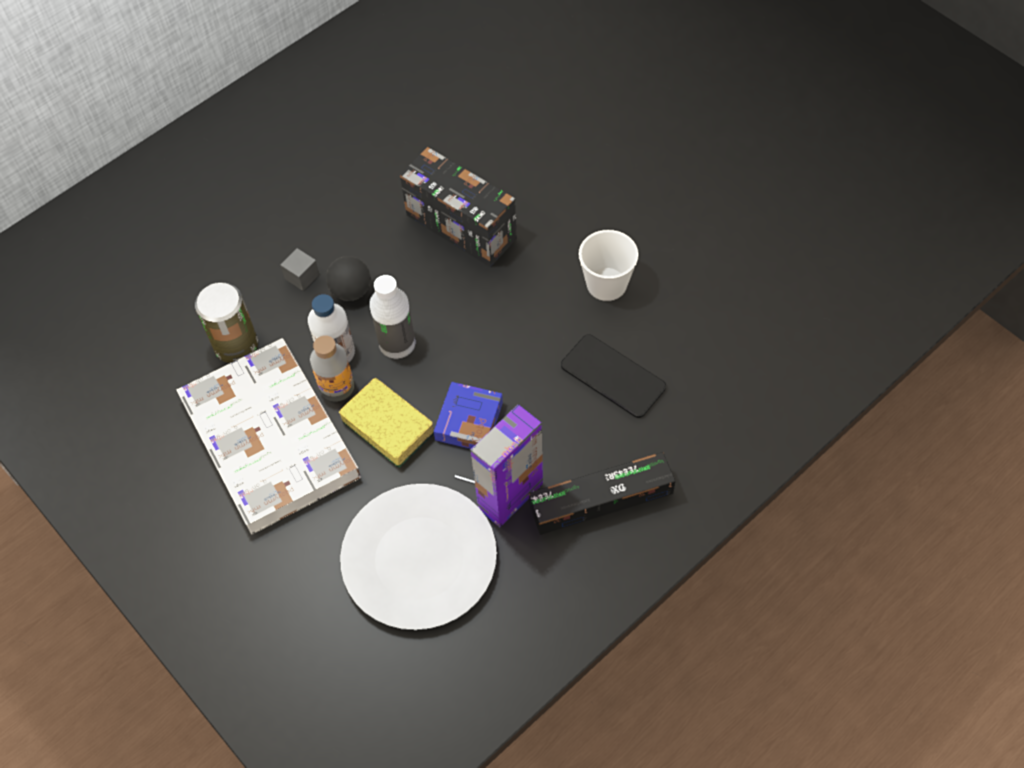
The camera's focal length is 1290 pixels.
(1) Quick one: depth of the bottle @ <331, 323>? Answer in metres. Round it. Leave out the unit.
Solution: 1.8
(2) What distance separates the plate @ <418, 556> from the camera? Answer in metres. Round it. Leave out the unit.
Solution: 1.7
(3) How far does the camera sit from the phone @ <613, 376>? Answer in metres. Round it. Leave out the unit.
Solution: 1.9
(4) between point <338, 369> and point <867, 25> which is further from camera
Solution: point <867, 25>
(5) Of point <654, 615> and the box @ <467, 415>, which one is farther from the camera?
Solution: point <654, 615>
